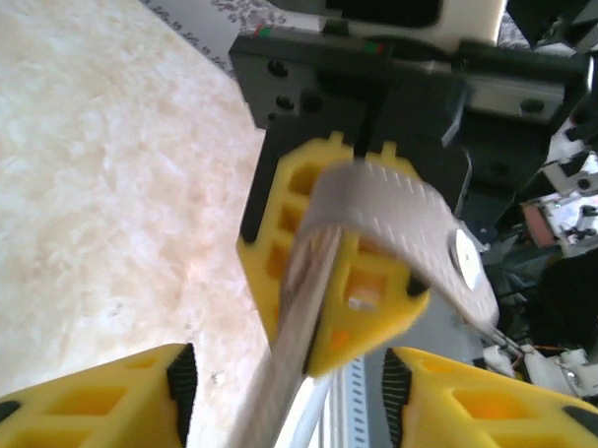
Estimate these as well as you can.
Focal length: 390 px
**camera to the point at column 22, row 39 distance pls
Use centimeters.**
Roughly 37.4 cm.

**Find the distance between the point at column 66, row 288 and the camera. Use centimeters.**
Depth: 30.2 cm.

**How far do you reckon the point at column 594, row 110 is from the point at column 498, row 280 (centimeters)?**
Just about 322.3 cm.

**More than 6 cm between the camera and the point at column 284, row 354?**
yes

